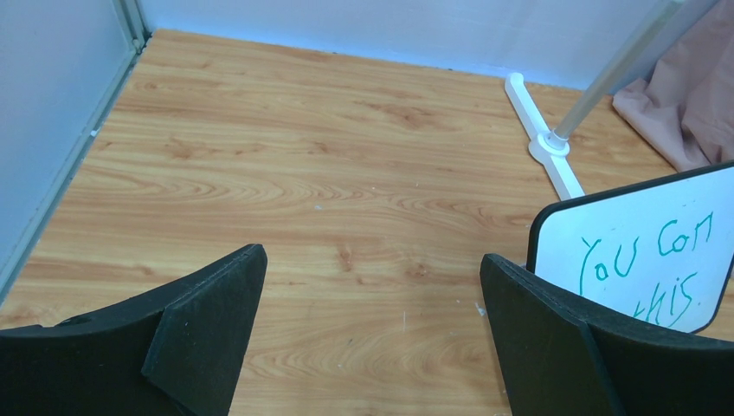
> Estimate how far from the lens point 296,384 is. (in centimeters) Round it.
35 centimeters.
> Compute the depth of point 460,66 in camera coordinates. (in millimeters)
731 millimeters.
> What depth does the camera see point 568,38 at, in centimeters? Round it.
70 centimeters.
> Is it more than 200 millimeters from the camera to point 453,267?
Yes.
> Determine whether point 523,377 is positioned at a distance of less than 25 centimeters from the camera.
Yes.
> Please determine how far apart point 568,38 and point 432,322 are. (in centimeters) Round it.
61 centimeters.
